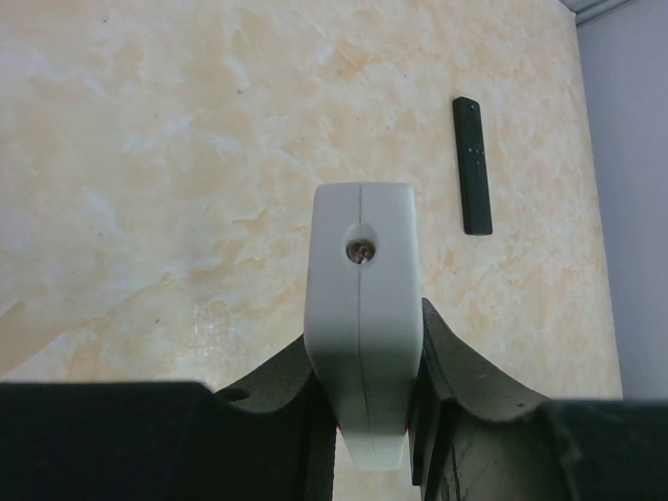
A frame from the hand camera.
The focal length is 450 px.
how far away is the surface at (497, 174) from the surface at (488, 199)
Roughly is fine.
around 0.06 m

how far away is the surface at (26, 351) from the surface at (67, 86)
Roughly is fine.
around 0.14 m

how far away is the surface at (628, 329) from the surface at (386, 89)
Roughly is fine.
around 0.62 m

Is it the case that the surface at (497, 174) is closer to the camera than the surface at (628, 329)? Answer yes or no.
yes

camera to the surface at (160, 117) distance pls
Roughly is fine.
around 0.29 m

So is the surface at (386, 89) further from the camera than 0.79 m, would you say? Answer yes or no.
no

